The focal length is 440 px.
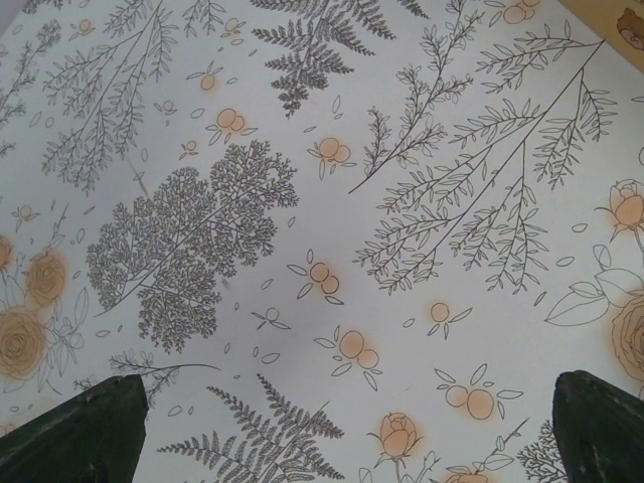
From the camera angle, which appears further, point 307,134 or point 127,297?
point 127,297

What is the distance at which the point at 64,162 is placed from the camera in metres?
0.259

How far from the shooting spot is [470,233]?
19.2 cm

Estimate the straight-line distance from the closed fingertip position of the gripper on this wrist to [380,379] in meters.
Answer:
0.107

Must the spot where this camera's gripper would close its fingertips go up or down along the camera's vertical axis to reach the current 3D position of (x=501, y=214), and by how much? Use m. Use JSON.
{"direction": "up", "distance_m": 0.046}

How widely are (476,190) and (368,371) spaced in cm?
9.5

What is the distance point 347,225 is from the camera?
0.682ft

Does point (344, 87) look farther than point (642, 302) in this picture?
Yes

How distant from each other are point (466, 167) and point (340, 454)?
0.468 feet

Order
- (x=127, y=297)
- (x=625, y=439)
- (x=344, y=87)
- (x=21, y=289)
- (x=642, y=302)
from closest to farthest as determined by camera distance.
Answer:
(x=625, y=439) → (x=642, y=302) → (x=344, y=87) → (x=127, y=297) → (x=21, y=289)

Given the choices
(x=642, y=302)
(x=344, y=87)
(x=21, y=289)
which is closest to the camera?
(x=642, y=302)

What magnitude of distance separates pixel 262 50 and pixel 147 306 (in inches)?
5.83

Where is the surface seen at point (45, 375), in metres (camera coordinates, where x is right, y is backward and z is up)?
(-0.155, -0.248, -0.075)

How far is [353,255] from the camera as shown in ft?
0.675

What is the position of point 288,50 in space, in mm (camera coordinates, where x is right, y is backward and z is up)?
(-17, -226, 99)

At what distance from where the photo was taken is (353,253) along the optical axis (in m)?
0.206

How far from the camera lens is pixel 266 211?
220 millimetres

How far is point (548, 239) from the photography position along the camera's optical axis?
0.182 m

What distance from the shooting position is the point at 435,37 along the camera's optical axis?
0.205 metres

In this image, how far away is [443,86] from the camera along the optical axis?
0.202 m

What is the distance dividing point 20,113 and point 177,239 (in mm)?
140

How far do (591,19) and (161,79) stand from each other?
21.6 cm

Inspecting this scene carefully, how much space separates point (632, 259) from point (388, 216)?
103 mm

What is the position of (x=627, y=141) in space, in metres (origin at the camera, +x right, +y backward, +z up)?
(0.129, -0.177, 0.042)

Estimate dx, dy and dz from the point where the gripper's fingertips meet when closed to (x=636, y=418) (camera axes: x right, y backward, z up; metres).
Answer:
(0.044, 0.029, 0.006)

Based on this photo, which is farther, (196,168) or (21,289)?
(21,289)

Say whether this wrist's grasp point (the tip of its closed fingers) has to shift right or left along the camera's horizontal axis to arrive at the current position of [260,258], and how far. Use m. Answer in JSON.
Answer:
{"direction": "left", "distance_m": 0.036}
